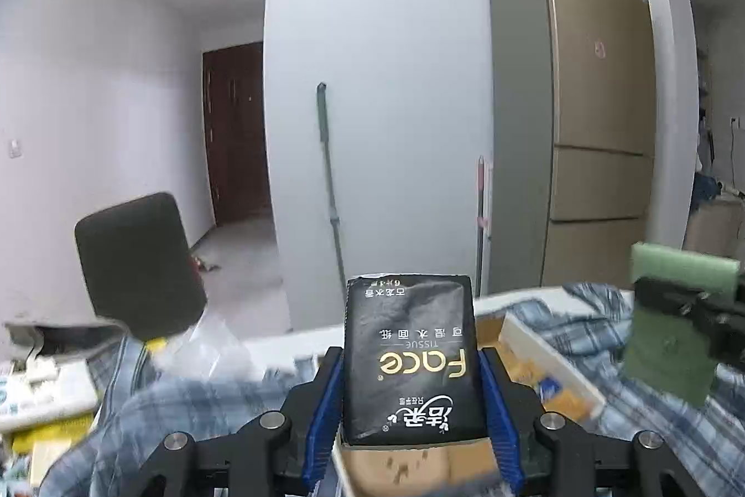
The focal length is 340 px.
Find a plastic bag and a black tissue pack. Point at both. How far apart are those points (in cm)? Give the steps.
Plastic bag: at (205, 352), depth ≈ 32.0 cm
Black tissue pack: at (411, 367), depth ≈ 10.8 cm
Difference in the image plane ≈ 23.8 cm
Depth difference = 32.0 - 10.8 = 21.2 cm
Straight-line distance = √(difference in the image plane² + depth difference²) = √(23.8² + 21.2²) = 31.9 cm
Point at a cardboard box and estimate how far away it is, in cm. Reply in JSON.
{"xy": [460, 469], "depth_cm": 25.1}
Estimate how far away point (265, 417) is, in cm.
7.5
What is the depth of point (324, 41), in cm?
106.9
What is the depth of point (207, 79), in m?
2.921
